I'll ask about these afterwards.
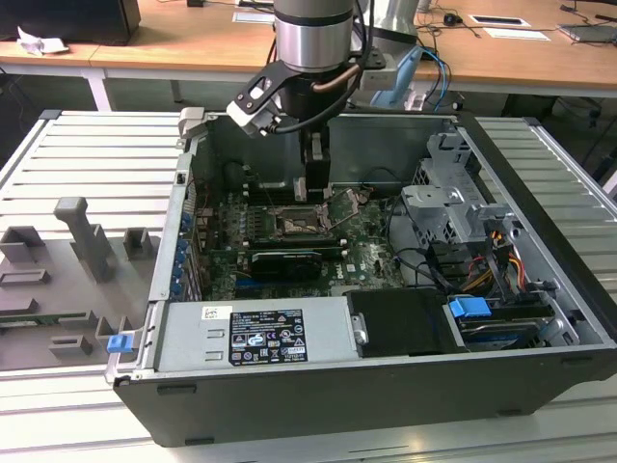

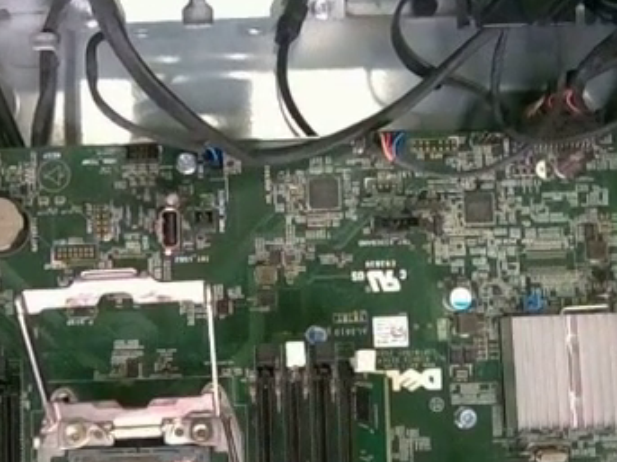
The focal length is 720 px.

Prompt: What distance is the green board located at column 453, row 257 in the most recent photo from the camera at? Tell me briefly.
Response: It's 27.7 cm away.

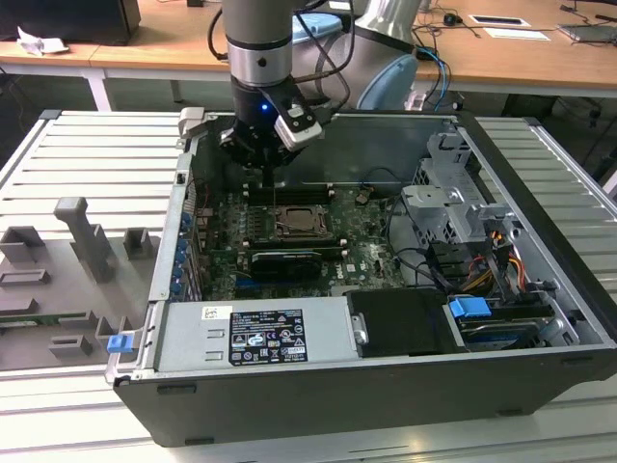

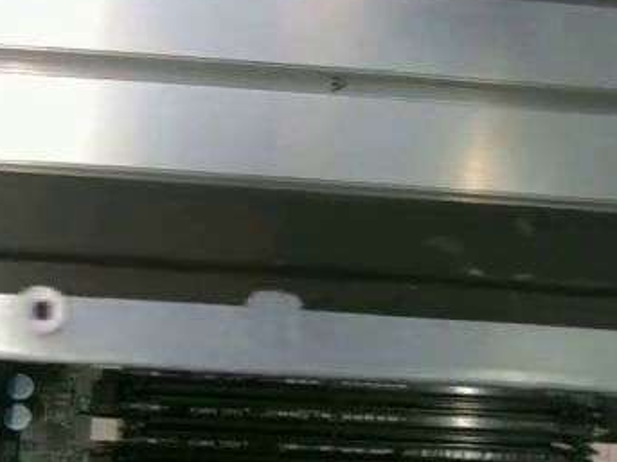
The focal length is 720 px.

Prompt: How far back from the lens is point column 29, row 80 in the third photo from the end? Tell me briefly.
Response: I'd estimate 28.6 cm.

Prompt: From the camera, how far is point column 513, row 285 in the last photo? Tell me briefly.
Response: Estimated at 7.5 cm.

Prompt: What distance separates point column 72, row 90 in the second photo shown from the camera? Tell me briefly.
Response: It's 28.6 cm away.

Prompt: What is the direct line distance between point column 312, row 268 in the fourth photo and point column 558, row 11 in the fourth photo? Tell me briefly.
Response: 23.8 cm

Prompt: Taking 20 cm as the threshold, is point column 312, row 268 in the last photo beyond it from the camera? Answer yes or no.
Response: No.

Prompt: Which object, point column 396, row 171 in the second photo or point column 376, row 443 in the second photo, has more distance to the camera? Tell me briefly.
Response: point column 396, row 171 in the second photo

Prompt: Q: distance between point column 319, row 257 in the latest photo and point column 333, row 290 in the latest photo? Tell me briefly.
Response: roughly 0.4 cm

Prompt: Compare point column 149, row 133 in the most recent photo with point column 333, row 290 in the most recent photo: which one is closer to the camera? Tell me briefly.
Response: Point column 333, row 290 in the most recent photo is closest.

